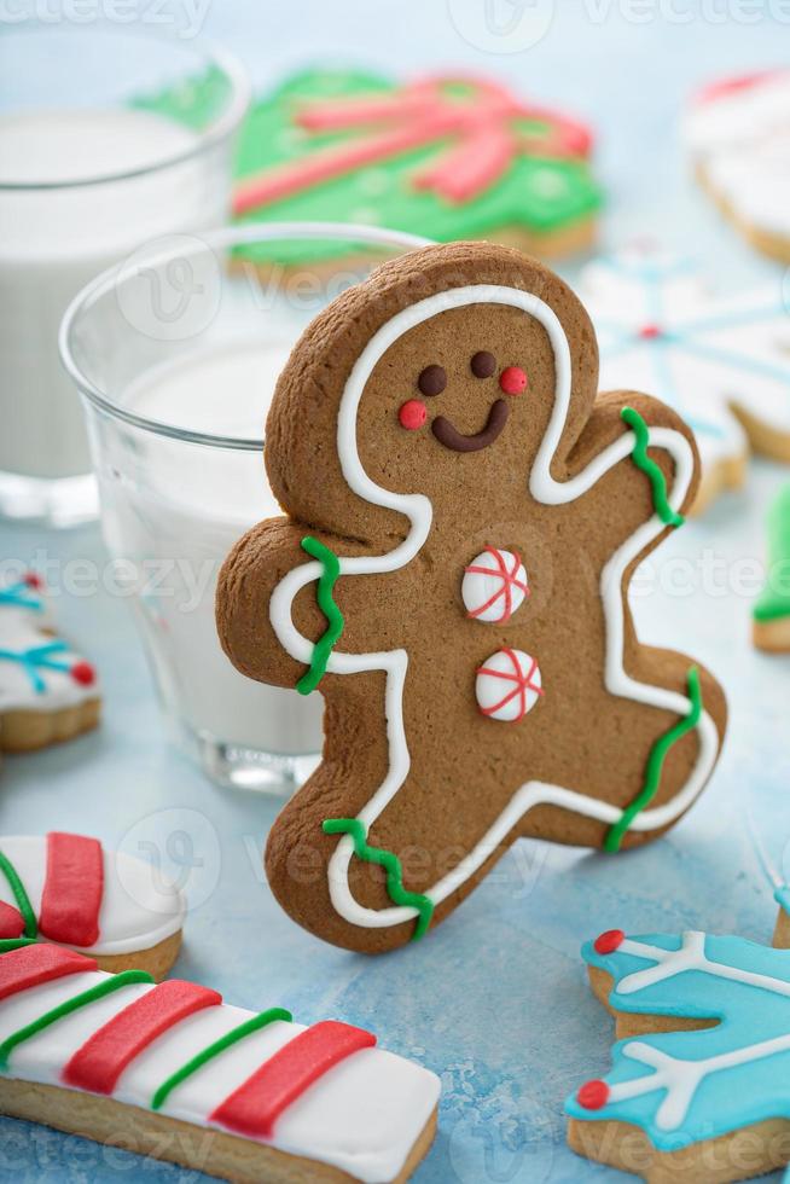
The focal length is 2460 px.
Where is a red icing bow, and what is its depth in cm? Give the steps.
Location: (422, 126)
Edges: (238, 186), (586, 128)
Span in pixels = sqrt((586 - 238)^2 + (186 - 128)^2) = 353 px
True span ≈ 8.7 cm
Distance from the camera = focal length * true span / span in pixels = 2460 * 8.7 / 353 = 60.6 cm
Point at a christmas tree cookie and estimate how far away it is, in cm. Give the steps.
Location: (416, 164)
Edges: (238, 154), (593, 179)
Span in pixels = sqrt((593 - 238)^2 + (179 - 154)^2) = 356 px
True span ≈ 8.6 cm
Distance from the camera = focal length * true span / span in pixels = 2460 * 8.6 / 356 = 59.4 cm
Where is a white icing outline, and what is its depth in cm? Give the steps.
Location: (414, 545)
Edges: (472, 874), (497, 289)
Span in pixels = sqrt((497 - 472)^2 + (874 - 289)^2) = 586 px
True span ≈ 9.3 cm
Distance from the camera = focal length * true span / span in pixels = 2460 * 9.3 / 586 = 39.0 cm
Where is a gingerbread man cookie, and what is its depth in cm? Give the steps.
Location: (464, 591)
Edges: (440, 920), (469, 243)
Span in pixels = sqrt((469 - 440)^2 + (920 - 243)^2) = 678 px
True span ≈ 10.7 cm
Distance from the camera = focal length * true span / span in pixels = 2460 * 10.7 / 678 = 38.8 cm
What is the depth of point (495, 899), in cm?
41.5
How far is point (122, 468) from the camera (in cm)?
41.5
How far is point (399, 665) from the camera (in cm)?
38.6
